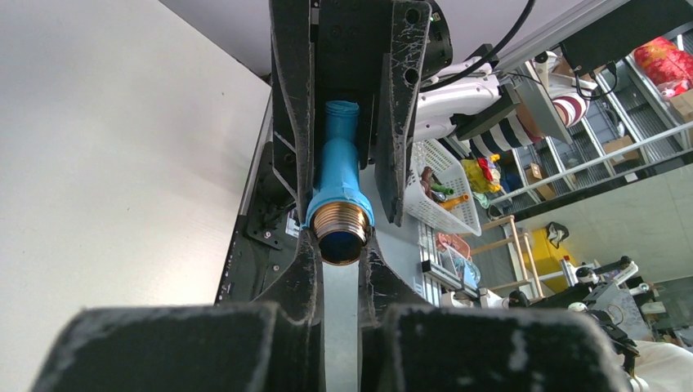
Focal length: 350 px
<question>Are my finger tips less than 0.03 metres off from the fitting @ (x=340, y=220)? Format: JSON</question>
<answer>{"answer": true}</answer>
